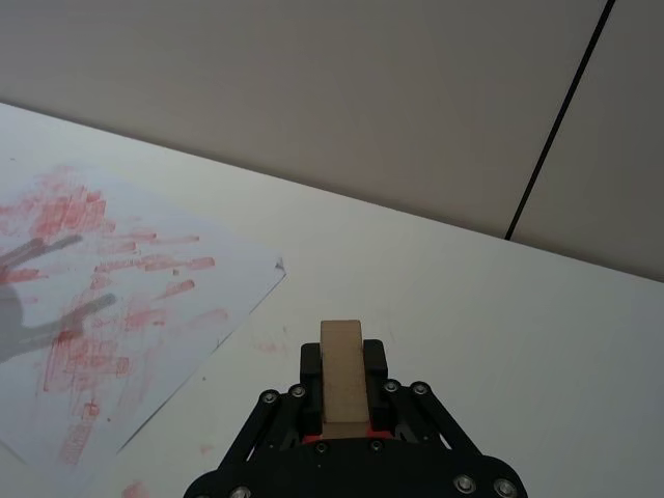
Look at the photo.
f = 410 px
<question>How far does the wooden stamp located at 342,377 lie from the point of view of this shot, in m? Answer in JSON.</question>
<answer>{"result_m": 0.157}</answer>
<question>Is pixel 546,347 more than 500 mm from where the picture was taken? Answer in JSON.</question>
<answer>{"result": false}</answer>
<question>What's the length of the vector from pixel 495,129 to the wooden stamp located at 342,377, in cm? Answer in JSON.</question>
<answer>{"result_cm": 24.2}</answer>
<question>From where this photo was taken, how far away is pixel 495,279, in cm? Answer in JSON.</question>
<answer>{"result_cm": 32.6}</answer>
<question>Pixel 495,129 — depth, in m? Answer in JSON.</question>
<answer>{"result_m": 0.311}</answer>
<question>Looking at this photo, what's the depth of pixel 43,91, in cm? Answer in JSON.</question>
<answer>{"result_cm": 51.4}</answer>
